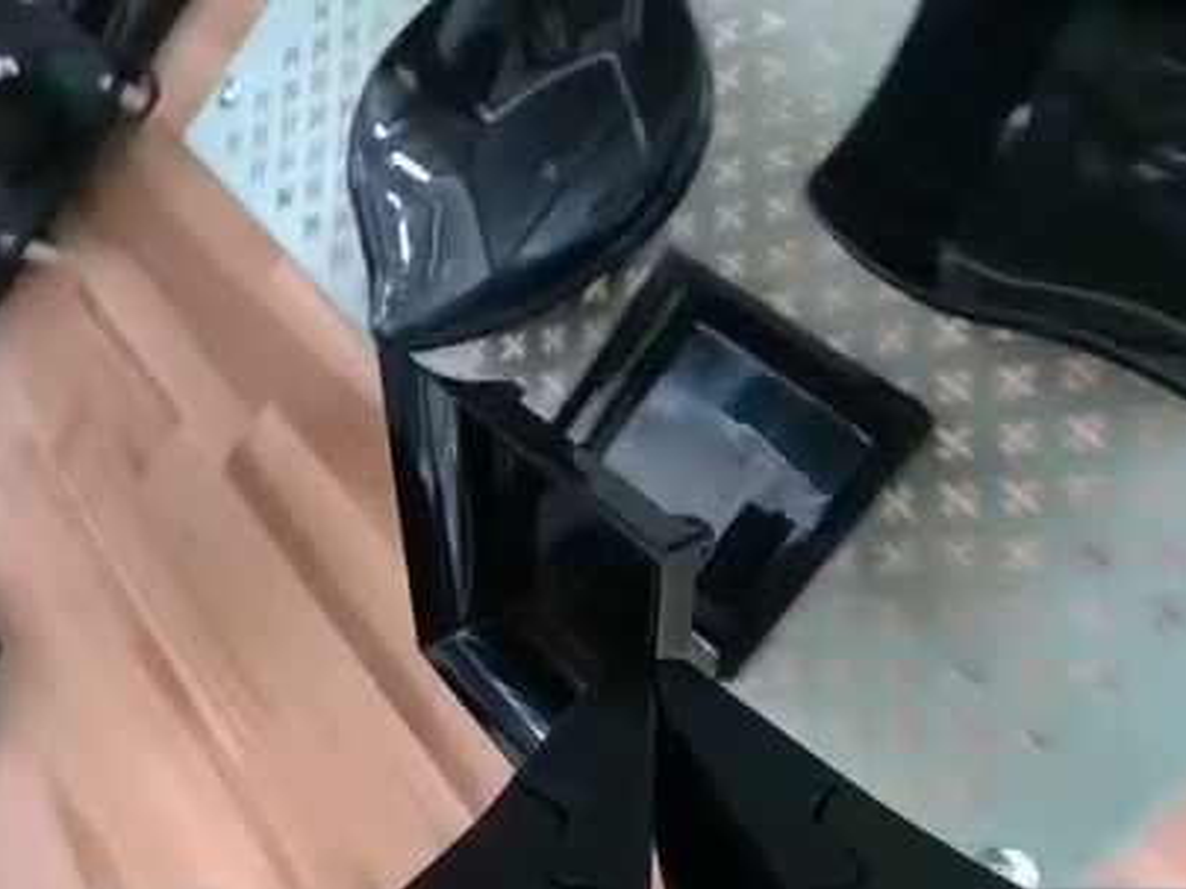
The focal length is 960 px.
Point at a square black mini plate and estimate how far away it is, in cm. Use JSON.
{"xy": [722, 410], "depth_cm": 20.0}
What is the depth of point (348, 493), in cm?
43.3
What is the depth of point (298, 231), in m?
0.275
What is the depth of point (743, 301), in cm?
20.2
